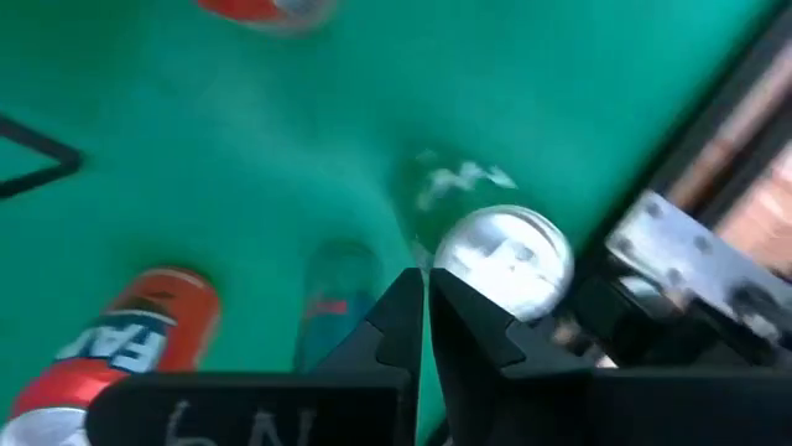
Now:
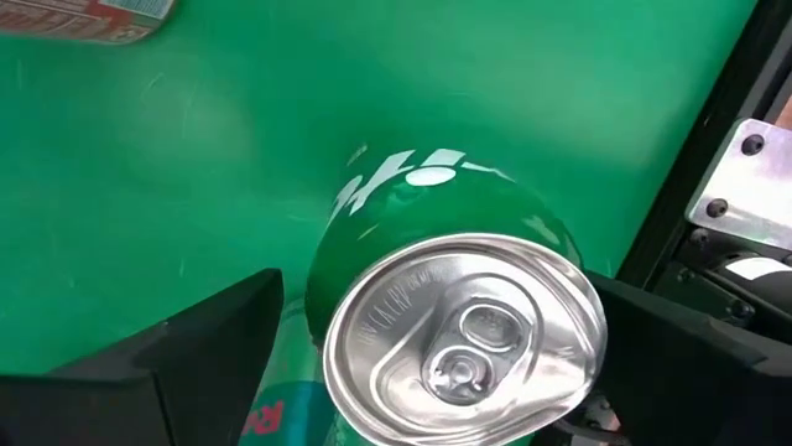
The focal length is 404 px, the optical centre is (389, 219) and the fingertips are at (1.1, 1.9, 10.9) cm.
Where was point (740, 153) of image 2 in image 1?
[646, 212]
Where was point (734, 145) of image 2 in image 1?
[642, 206]
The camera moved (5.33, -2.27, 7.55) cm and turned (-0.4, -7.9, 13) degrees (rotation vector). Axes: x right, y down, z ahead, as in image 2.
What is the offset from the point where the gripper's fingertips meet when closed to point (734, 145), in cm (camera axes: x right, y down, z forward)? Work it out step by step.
Match in image 1: (642, 206)
Lens distortion: small
Corrected for the turn = (642, 206) rotated by (0.4, 7.9, -13) degrees = (716, 132)
Parallax in x = 716 − 734 = -18 px
Pixels from centre = 716 − 389 = 327 px
Depth = (focal length × move right − pixels from centre × move ahead) / parallax = (404 × 5.33 − 327 × 7.55) / (-18) = (2153.32 − 2468.85) / (-18) = -315.53 / (-18) = 17.5 cm
Right of the camera ≈ 15.2 cm
Down from the camera ≈ -3.2 cm
Offset = (right, down, depth) − fingertips = (15.2, -3.2, 17.5) − (1.1, 1.9, 10.9) = (14.1, -5.1, 6.6) cm
Is that point where the fingertips would close? no
